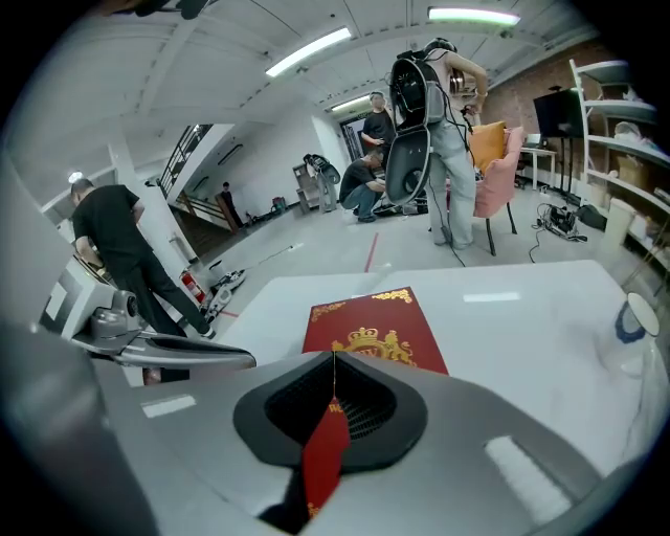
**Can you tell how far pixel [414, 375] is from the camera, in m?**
0.071 m

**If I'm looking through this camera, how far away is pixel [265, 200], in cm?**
434.9 cm

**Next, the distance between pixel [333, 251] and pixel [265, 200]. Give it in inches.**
158.7 in

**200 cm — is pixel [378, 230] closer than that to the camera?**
yep

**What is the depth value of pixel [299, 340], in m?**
0.278 m

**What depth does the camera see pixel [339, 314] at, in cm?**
23.4 cm

